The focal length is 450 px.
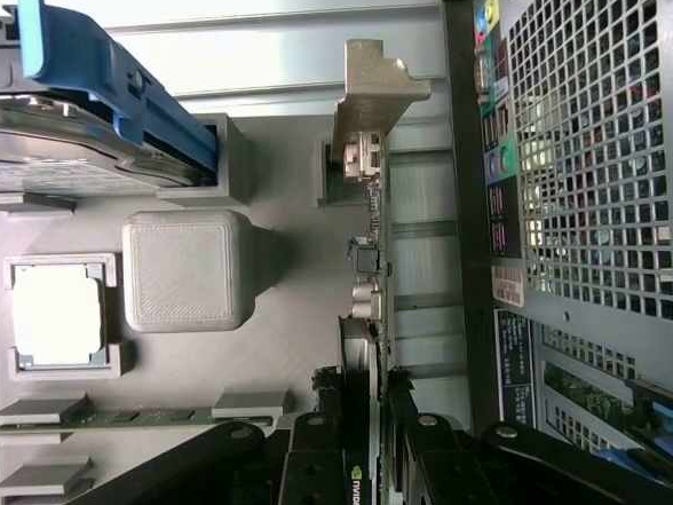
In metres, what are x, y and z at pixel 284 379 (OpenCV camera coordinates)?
(-0.028, 0.069, 0.245)

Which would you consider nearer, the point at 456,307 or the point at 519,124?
the point at 519,124

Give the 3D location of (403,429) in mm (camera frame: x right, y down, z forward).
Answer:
(16, 43, 107)

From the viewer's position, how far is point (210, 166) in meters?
0.197

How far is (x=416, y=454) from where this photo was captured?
91 mm

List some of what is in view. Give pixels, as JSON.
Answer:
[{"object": "gpu", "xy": [366, 262]}]

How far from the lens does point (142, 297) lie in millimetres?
104

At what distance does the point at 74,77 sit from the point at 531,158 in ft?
0.521

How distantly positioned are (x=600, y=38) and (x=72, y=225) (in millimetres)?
251

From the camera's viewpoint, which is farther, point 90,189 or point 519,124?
point 90,189

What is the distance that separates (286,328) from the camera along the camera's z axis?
0.802 feet

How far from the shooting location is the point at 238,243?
10.7cm

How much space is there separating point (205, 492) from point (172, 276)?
46 millimetres

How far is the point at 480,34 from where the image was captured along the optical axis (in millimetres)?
223

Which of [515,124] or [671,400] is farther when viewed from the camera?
[515,124]

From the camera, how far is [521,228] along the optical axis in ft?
0.640

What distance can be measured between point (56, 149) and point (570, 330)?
0.570 feet

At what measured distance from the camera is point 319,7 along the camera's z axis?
0.247m
